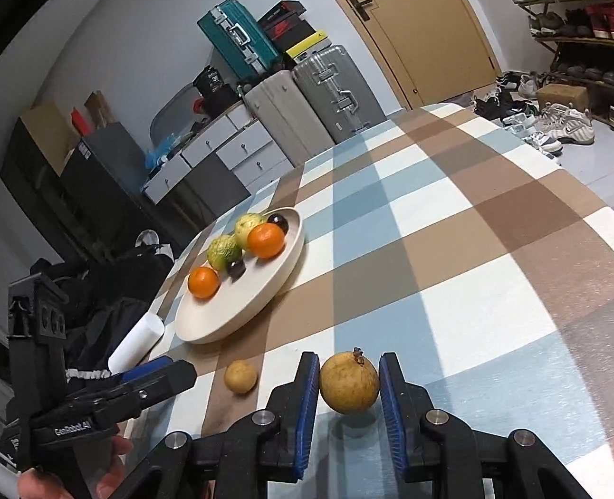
Q1. Could you figure out which of the point at (124, 313) and the round tan fruit near (348, 381) is farther away? It may not be in the frame, in which case answer "none".
A1. the point at (124, 313)

